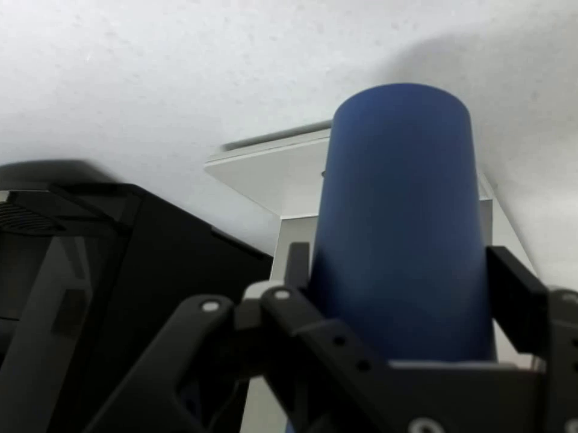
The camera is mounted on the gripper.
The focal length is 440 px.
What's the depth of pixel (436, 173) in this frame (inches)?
approx. 6 in
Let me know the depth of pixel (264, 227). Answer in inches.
approx. 19 in
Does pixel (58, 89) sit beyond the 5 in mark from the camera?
yes
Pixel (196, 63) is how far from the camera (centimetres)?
approx. 25 cm
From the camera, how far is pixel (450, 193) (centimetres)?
approx. 15 cm
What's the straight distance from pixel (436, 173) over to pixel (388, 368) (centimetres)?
approx. 9 cm
